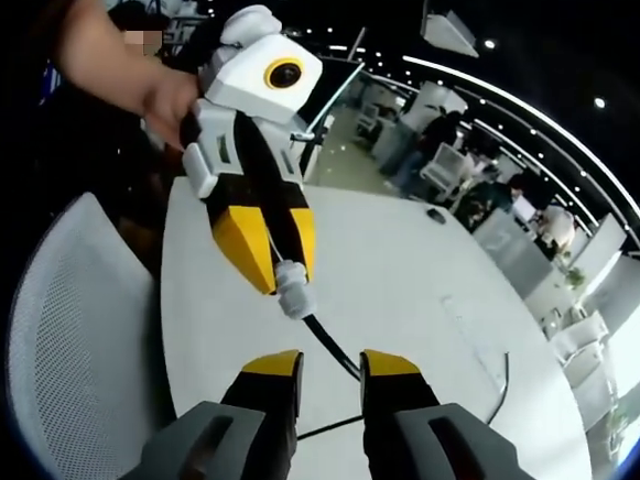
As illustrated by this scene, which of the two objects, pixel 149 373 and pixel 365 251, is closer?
pixel 149 373

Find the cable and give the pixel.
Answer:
(333, 347)

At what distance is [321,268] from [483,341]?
462 millimetres

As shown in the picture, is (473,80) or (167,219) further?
(473,80)

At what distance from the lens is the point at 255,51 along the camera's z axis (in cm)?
11.1

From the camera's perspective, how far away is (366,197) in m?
0.77

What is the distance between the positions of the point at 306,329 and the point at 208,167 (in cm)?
28.1

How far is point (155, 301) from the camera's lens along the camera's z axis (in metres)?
0.28

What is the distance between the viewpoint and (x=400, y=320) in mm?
414

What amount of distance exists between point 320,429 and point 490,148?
3859 mm

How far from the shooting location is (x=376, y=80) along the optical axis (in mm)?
4455

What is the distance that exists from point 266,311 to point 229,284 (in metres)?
0.07

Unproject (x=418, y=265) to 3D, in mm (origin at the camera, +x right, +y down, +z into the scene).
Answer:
(262, 69, 582)

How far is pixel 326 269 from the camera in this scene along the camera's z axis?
44.8cm

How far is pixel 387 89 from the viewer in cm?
432.5

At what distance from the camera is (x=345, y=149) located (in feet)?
12.66

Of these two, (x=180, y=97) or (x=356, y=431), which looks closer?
(x=180, y=97)

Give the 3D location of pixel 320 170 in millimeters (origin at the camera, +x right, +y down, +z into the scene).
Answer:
(-1, -874, 2826)
